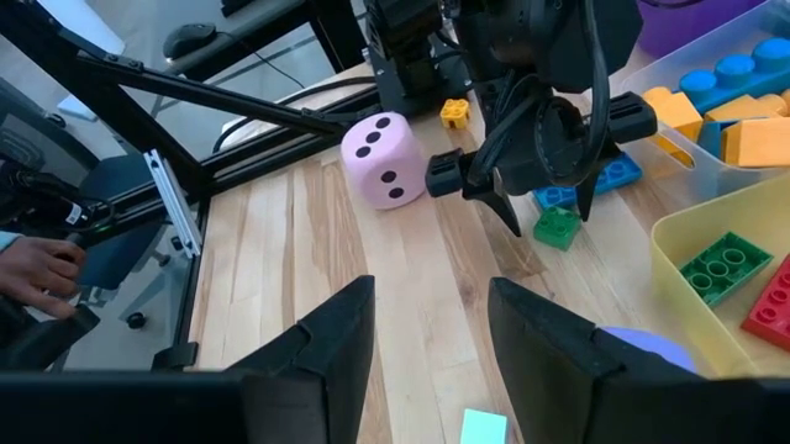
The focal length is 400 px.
<question>Suppose a gust pushed the pink die seen at [385, 162] leftward in the camera's view. Would that bring it nearer to the green block seen at [728, 264] side to side?</question>
<answer>no</answer>
<question>If the gripper were lined up over the blue block seen at [756, 75] but meant to reach the pink die seen at [385, 162], which way should it shift in the image, left or right?</question>
<answer>left</answer>
<question>To slide the blue block seen at [756, 75] toward the centre of the photo, which side of it should you push on, right or left?</question>
<answer>right</answer>
